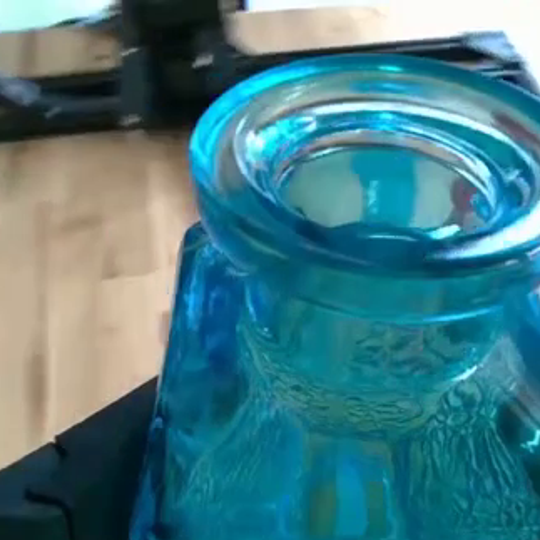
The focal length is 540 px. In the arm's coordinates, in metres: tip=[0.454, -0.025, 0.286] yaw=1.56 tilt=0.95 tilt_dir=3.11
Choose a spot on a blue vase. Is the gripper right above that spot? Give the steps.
Blue vase: pixel (376, 417)
Where the gripper would land: (353, 392)
Offset right in the picture ≈ -0.001 m
Offset up in the picture ≈ -0.018 m
Picture right, in the arm's axes = (cos(yaw), sin(yaw)) = (cos(1.56), sin(1.56)) = (0.011, 1.000)
Picture up, in the arm's axes = (-sin(yaw), cos(yaw)) = (-1.000, 0.011)
Move = offset right * picture right + offset up * picture up = -0.001 * (0.011, 1.000) + (-0.018) * (-1.000, 0.011) = (0.018, -0.001) m
Target = tip + move = (0.454, -0.025) + (0.018, -0.001) = (0.472, -0.026) m
Length of the move = sqrt(0.018^2 + (-0.001)^2) = 0.018 m
Lined up (within 0.02 m)? 0.018 < 0.02, so yes
